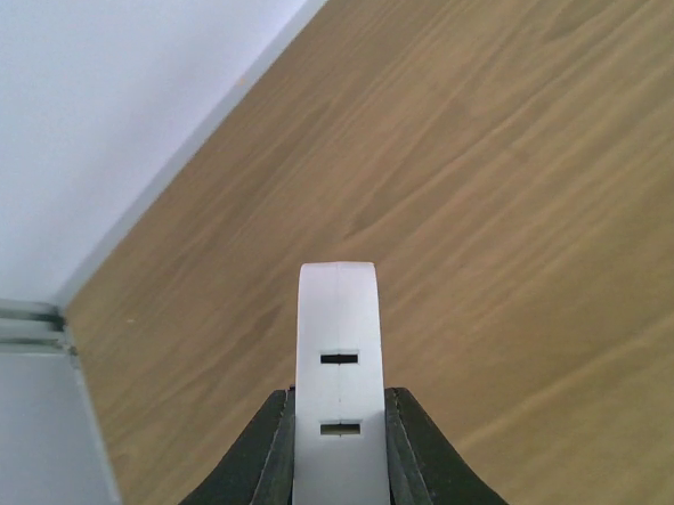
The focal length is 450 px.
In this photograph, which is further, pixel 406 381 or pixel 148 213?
pixel 148 213

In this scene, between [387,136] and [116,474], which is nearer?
[387,136]

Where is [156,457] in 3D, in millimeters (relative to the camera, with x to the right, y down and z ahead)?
(-105, 119, 258)

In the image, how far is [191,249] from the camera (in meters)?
0.280

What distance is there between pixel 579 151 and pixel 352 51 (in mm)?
133

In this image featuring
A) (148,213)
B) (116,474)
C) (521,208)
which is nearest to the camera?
(521,208)

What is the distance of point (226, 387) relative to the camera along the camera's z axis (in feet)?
0.798

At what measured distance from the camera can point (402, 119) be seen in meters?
0.224

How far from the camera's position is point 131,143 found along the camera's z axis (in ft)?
1.002

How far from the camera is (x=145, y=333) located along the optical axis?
28.5 centimetres

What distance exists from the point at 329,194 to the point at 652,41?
0.500 feet

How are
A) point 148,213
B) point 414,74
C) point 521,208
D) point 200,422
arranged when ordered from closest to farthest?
point 521,208
point 414,74
point 200,422
point 148,213

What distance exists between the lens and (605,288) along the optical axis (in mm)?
165

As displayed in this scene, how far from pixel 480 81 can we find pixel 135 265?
24.2 cm

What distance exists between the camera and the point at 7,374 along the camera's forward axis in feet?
1.080

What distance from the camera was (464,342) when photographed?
0.612 feet

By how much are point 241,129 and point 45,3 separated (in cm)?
11.4

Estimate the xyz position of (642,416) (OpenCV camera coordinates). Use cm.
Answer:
(10.5, 5.7, 15.2)

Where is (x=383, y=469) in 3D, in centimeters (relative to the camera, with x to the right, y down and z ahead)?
(0.8, 3.7, 7.5)

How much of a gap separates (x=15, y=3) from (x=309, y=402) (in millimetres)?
252

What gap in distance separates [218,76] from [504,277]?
0.231 metres

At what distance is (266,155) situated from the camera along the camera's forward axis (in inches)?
10.44

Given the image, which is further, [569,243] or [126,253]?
[126,253]
